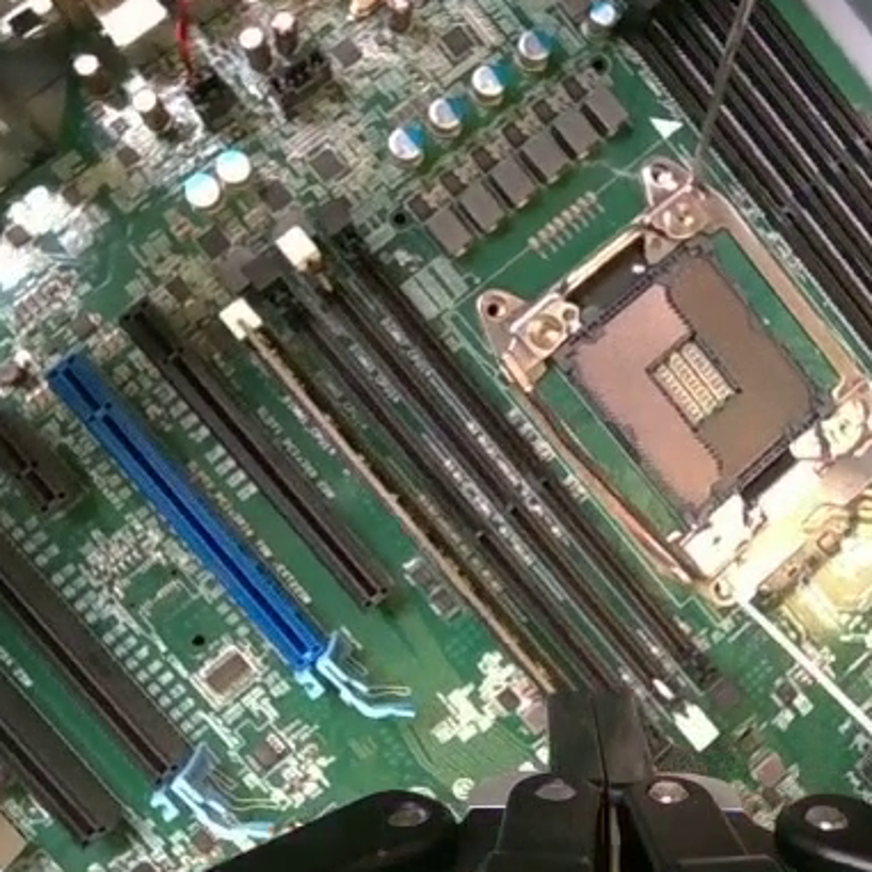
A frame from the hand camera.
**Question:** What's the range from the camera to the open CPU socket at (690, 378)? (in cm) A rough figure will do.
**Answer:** 23 cm.

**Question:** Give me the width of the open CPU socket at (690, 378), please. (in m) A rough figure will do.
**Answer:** 0.10 m.

